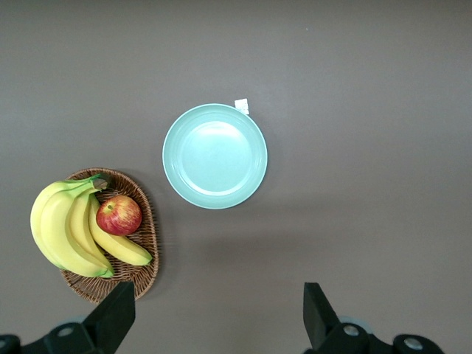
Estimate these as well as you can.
Compared with the spot now at the image centre, does the red-yellow apple slip out of the picture later or earlier when the camera turns left?
1. later
2. earlier
Answer: 1
If you had to point to where the red-yellow apple isn't, would you point right or left of centre?
1. right
2. left
Answer: 1
